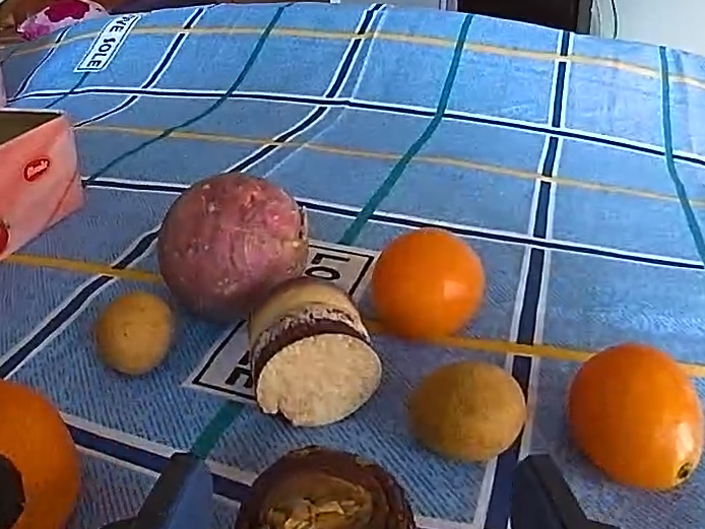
need width of the snack at <318, 368>
In mm, please. Answer in a sentence.
=> Width-wise, the snack at <318, 368> comes in at 30 mm.
